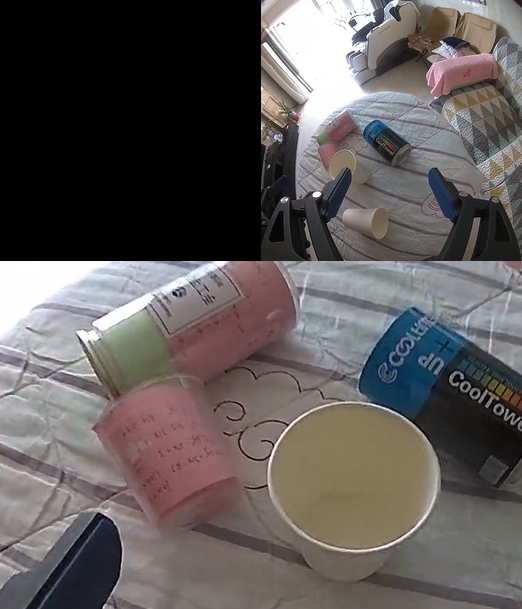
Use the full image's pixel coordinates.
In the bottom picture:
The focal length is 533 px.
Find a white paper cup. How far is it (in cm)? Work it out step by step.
Location: (353, 487)
Edge pixels: (291, 421), (405, 540)
Size in pixels = √((405 − 291)² + (540 − 421)²) = 165 px
True size ≈ 7.3 cm
Depth = focal length × true size ÷ size in pixels = 533 × 7.3 ÷ 165 = 23.6 cm
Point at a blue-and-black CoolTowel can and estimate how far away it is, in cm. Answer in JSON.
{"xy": [460, 404], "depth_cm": 29.2}
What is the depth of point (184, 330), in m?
0.30
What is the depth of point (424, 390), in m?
0.30
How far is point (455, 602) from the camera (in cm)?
27.0
